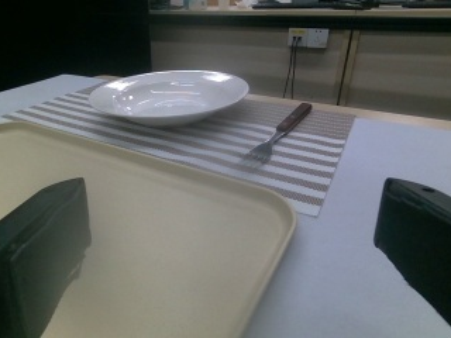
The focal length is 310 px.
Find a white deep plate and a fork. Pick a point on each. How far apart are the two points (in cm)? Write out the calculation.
White deep plate: pixel (167, 96), depth ≈ 47.3 cm
Fork: pixel (276, 131), depth ≈ 35.9 cm
Offset in the image plane ≈ 15.8 cm
Depth offset = 47.3 - 35.9 = 11.4 cm
Total distance = sqrt(offset in the image plane^2 + depth offset^2) = sqrt(15.8^2 + 11.4^2) = 19.5 cm
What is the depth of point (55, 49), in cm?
96.7
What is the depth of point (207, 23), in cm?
152.0
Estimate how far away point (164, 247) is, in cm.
20.1
